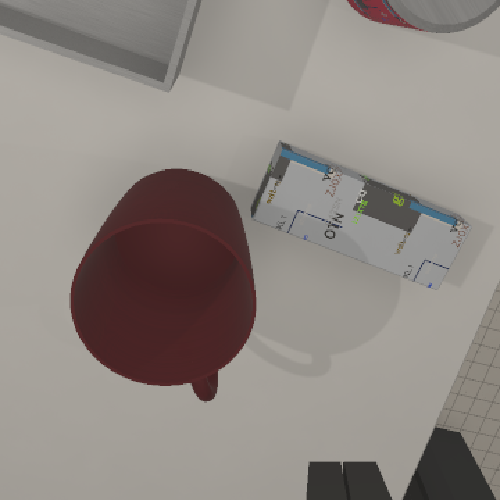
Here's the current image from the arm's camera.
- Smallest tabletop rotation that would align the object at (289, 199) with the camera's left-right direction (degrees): 22
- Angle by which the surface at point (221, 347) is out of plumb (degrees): 1
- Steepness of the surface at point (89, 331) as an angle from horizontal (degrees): 89
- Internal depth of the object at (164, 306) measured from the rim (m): 0.114
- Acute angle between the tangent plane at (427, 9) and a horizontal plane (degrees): 0
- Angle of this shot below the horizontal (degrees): 69
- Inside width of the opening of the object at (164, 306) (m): 0.093
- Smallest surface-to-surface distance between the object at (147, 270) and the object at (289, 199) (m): 0.007
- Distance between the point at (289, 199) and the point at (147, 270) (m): 0.114
